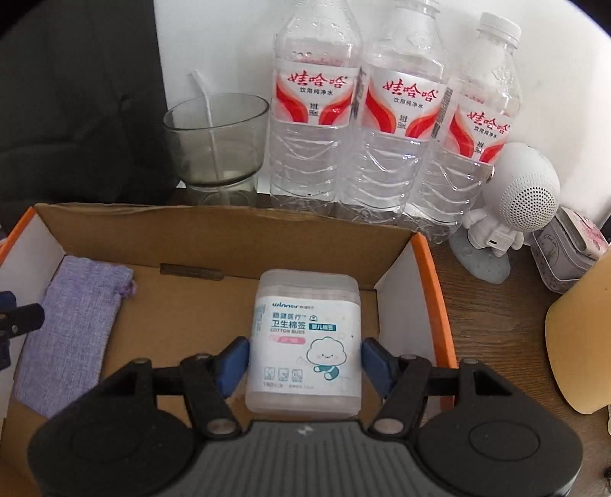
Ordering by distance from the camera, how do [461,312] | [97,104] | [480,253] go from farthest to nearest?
[480,253] > [461,312] > [97,104]

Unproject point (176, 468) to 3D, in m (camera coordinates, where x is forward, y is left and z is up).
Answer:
(0.040, 0.024, -0.036)

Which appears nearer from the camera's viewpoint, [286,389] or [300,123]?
[286,389]

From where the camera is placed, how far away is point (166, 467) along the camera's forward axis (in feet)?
0.128

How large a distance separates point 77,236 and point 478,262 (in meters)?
0.376

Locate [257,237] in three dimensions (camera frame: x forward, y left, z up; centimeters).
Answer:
(17.9, 3.1, 2.4)

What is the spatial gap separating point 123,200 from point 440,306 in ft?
0.775

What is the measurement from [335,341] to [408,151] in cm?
14.2

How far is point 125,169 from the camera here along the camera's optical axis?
18.2 centimetres

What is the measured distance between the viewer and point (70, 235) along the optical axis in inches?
7.28

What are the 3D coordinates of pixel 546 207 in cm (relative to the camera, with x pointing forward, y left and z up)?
(17.3, -20.6, 5.8)

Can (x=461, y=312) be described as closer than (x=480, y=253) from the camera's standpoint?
Yes

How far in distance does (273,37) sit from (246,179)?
123mm

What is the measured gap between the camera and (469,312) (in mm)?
219

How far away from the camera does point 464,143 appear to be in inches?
6.53

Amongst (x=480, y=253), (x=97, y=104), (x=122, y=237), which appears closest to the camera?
(x=97, y=104)

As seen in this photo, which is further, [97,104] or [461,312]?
[461,312]

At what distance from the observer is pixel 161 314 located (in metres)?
0.191

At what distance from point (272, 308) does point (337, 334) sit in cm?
3.8

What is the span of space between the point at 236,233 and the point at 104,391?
0.131 meters

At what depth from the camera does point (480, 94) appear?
0.469ft

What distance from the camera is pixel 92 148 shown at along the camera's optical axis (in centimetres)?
13.9

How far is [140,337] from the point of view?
0.581 ft
